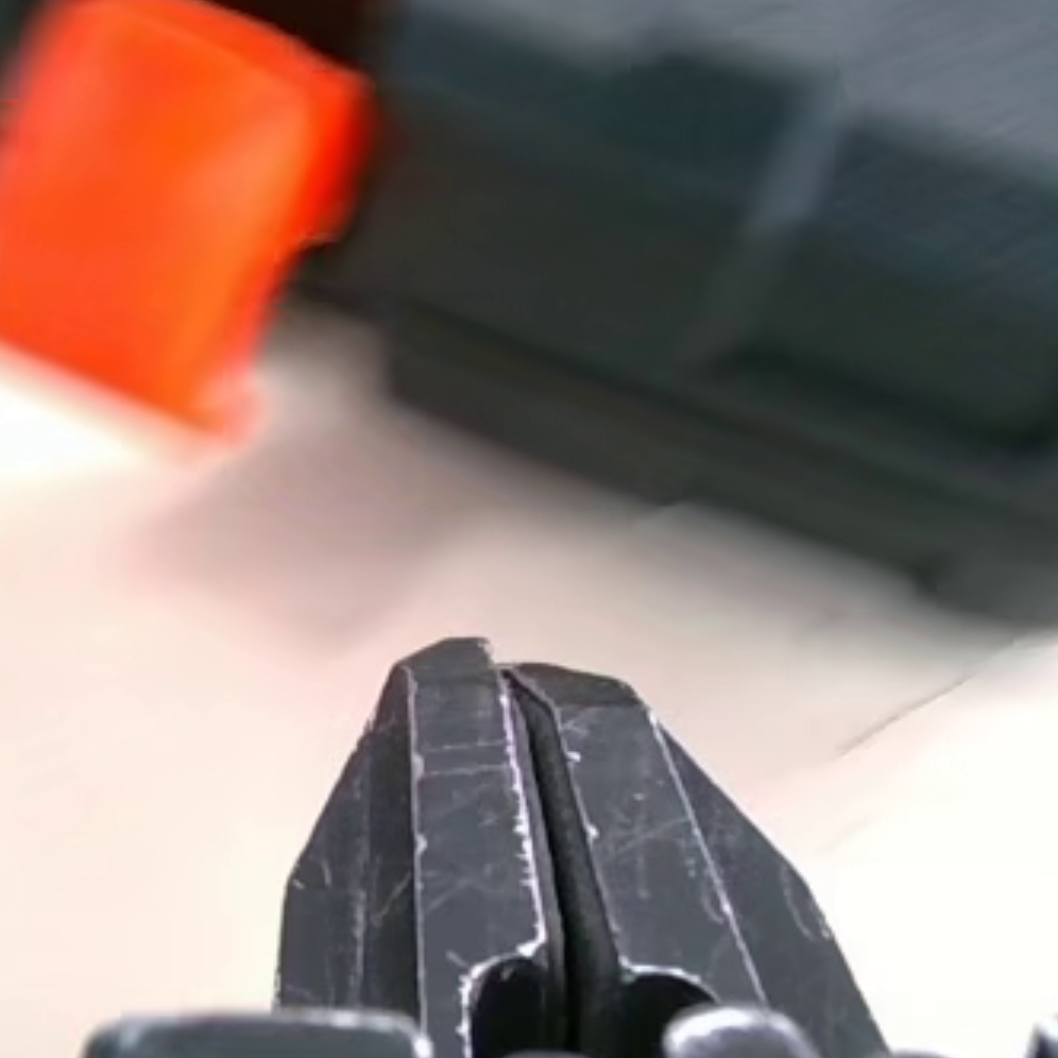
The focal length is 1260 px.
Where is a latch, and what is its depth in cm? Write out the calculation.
Position in the image: (154, 189)
Edges: (74, 380), (230, 10)
Size in the image = sqrt((230 - 74)**2 + (380 - 10)**2) = 402 px
Physical size ~ 3.7 cm
Distance = focal length * physical size / size in the image = 1260 * 3.7 / 402 = 11.6 cm
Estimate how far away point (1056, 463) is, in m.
0.125
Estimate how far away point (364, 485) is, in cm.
15.9
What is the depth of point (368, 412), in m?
0.163
